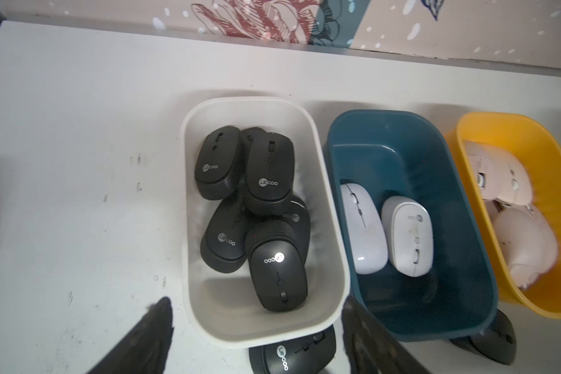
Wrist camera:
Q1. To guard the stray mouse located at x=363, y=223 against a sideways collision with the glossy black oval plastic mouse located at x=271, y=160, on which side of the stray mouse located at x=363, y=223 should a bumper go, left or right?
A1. left

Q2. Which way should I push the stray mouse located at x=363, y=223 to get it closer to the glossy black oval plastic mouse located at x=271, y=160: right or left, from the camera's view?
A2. left

